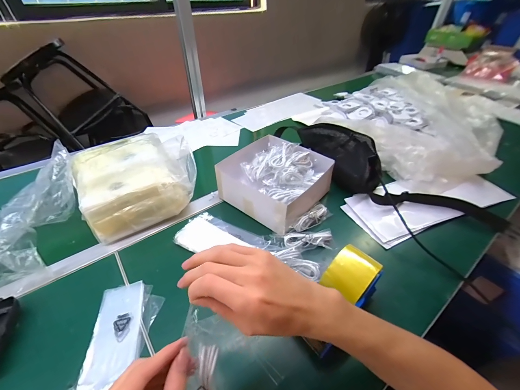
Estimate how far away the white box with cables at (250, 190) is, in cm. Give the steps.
Opposite edges: (234, 152), (315, 204)
Actual span ≈ 23.1 cm
Span in the image = √((315 − 234)² + (204 − 152)²) = 96 px
Focal length ≈ 240 px
Depth = focal length × actual span ÷ span in the image = 240 × 23.1 ÷ 96 = 57.8 cm
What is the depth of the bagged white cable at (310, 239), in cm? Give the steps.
Opposite edges: (283, 243), (332, 239)
Actual span ≈ 10.0 cm
Span in the image = √((332 − 283)² + (243 − 239)²) = 49 px
Depth = focal length × actual span ÷ span in the image = 240 × 10.0 ÷ 49 = 49.0 cm
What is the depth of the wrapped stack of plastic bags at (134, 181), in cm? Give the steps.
Opposite edges: (78, 203), (195, 164)
Actual span ≈ 28.4 cm
Span in the image = √((195 − 78)² + (203 − 164)²) = 123 px
Depth = focal length × actual span ÷ span in the image = 240 × 28.4 ÷ 123 = 55.4 cm
